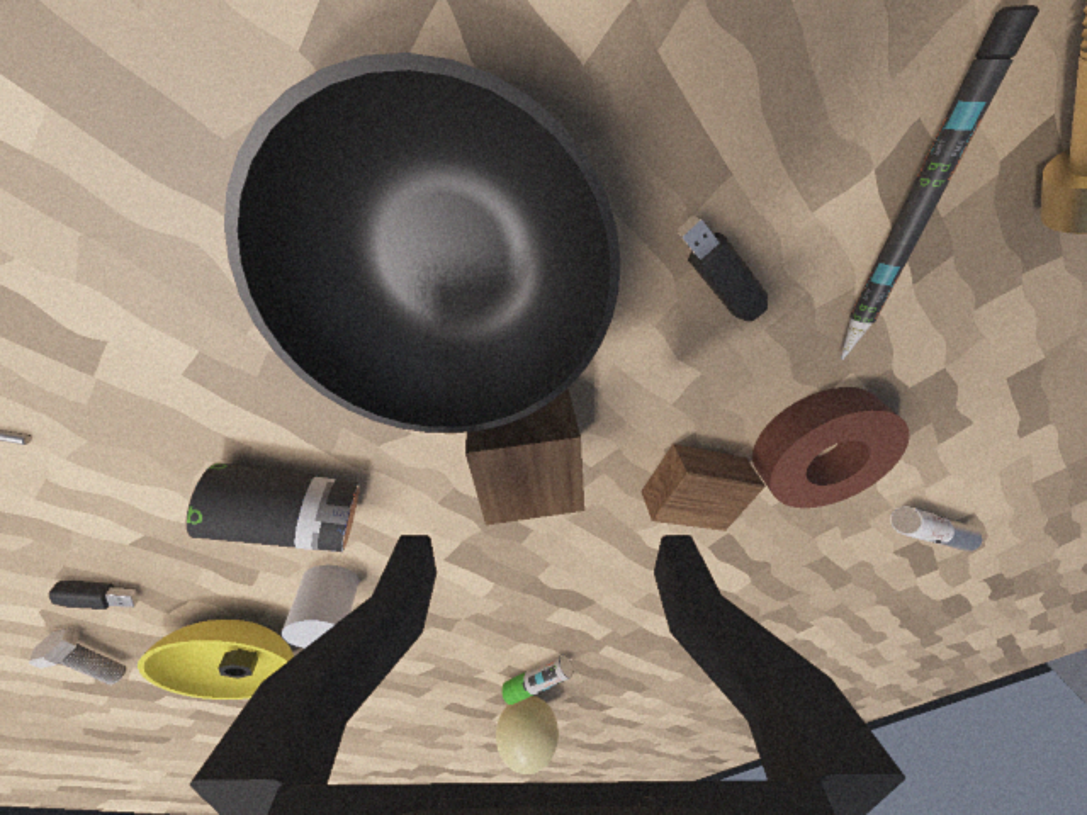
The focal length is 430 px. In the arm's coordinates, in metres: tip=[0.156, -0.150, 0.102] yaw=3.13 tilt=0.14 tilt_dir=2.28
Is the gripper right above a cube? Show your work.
Cube: at (529, 466)
Where the gripper would land: (535, 473)
Gap right in the picture ≈ -0.002 m
Gap up in the picture ≈ 0.005 m
Picture right, in the arm's axes = (cos(yaw), sin(yaw)) = (cos(3.13), sin(3.13)) = (-1.000, 0.012)
Picture up, in the arm's axes = (-sin(yaw), cos(yaw)) = (-0.012, -1.000)
Move = gap right × picture right + gap up × picture up = -0.002 × (-1.000, 0.012) + 0.005 × (-0.012, -1.000) = (0.002, -0.005) m
New position = tip + move = (0.156, -0.150) + (0.002, -0.005) = (0.158, -0.155) m
Length of the move = √(0.002² + (-0.005)²) = 0.005 m
Lined up (within 0.02 m)? 0.005 < 0.02, so yes
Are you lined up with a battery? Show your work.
Battery: at (272, 508)
Where the gripper would land: (535, 473)
Gap right in the picture ≈ -0.112 m
Gap up in the picture ≈ -0.026 m
Picture right, in the arm's axes = (cos(yaw), sin(yaw)) = (cos(3.13), sin(3.13)) = (-1.000, 0.012)
Picture up, in the arm's axes = (-sin(yaw), cos(yaw)) = (-0.012, -1.000)
Move = gap right × picture right + gap up × picture up = -0.112 × (-1.000, 0.012) + (-0.026) × (-0.012, -1.000) = (0.112, 0.025) m
New position = tip + move = (0.156, -0.150) + (0.112, 0.025) = (0.268, -0.125) m
Length of the move = √(0.112² + 0.025²) = 0.115 m
Lined up (within 0.02 m)? 0.115 ≥ 0.02, so no
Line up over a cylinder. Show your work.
Cylinder: at (320, 603)
Where the gripper would land: (535, 473)
Gap right in the picture ≈ -0.117 m
Gap up in the picture ≈ -0.110 m
Picture right, in the arm's axes = (cos(yaw), sin(yaw)) = (cos(3.13), sin(3.13)) = (-1.000, 0.012)
Picture up, in the arm's axes = (-sin(yaw), cos(yaw)) = (-0.012, -1.000)
Move = gap right × picture right + gap up × picture up = -0.117 × (-1.000, 0.012) + (-0.110) × (-0.012, -1.000) = (0.118, 0.109) m
New position = tip + move = (0.156, -0.150) + (0.118, 0.109) = (0.274, -0.041) m
Length of the move = √(0.118² + 0.109²) = 0.161 m
Lined up to begin with (within 0.02 m)? 0.161 ≥ 0.02, so no
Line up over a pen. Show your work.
Pen: at (941, 162)
Where the gripper would land: (535, 473)
Gap right in the picture ≈ 0.140 m
Gap up in the picture ≈ 0.102 m
Picture right, in the arm's axes = (cos(yaw), sin(yaw)) = (cos(3.13), sin(3.13)) = (-1.000, 0.012)
Picture up, in the arm's axes = (-sin(yaw), cos(yaw)) = (-0.012, -1.000)
Move = gap right × picture right + gap up × picture up = 0.140 × (-1.000, 0.012) + 0.102 × (-0.012, -1.000) = (-0.141, -0.100) m
New position = tip + move = (0.156, -0.150) + (-0.141, -0.100) = (0.015, -0.250) m
Length of the move = √((-0.141)² + (-0.100)²) = 0.173 m
Lined up to begin with (within 0.02 m)? 0.173 ≥ 0.02, so no
